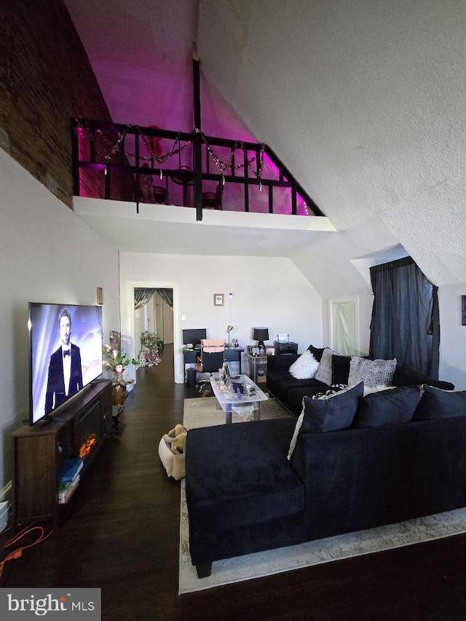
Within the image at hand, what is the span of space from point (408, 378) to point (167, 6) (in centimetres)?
489

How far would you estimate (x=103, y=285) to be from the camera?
3713 millimetres

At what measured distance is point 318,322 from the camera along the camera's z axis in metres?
5.50

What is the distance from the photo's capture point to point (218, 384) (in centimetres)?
313

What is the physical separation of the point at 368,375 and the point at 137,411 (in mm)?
3267

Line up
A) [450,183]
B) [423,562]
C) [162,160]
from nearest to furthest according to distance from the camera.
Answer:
1. [423,562]
2. [450,183]
3. [162,160]

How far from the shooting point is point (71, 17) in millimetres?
2711

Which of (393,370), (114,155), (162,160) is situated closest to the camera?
(393,370)

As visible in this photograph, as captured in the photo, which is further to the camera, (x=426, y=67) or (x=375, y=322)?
(x=375, y=322)

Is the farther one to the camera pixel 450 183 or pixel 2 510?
pixel 450 183

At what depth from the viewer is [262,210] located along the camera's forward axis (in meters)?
4.60

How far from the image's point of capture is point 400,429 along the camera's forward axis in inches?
60.5

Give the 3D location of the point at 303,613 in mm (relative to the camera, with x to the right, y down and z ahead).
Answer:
(342, 1475, 1134)

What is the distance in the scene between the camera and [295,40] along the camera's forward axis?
1.99 metres

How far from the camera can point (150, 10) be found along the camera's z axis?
103 inches

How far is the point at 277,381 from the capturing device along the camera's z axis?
3674mm

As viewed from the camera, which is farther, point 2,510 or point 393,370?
point 393,370

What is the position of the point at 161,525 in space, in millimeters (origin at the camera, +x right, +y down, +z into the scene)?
(-499, 1499, 1619)

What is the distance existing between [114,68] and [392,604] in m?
6.10

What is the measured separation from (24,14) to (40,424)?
3.36 metres

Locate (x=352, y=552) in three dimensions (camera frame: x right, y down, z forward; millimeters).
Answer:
(727, 1481, 1423)

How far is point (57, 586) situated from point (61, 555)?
0.20 meters

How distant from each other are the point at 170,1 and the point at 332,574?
516cm
